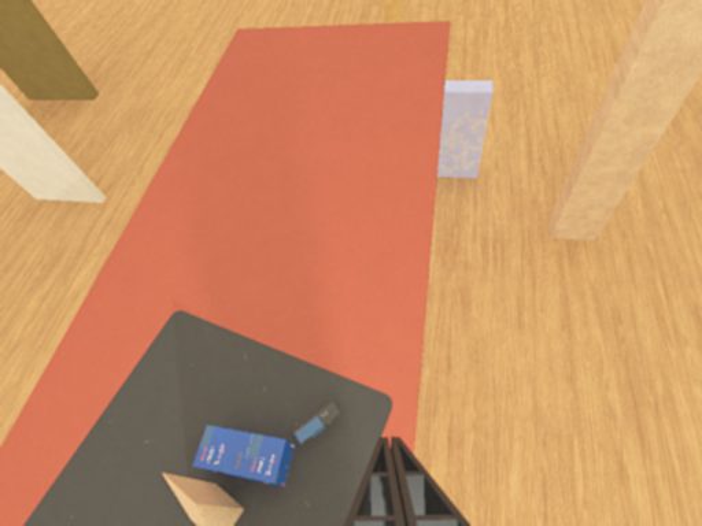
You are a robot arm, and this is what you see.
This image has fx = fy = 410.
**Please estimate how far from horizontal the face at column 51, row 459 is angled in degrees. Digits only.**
0

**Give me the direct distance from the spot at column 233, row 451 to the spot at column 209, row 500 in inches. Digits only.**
3

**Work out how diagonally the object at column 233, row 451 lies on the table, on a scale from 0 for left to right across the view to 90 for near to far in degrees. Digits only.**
11

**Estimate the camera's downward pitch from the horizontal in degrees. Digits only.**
57

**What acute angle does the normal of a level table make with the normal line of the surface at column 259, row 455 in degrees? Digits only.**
0

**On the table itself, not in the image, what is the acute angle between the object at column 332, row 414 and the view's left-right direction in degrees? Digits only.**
36

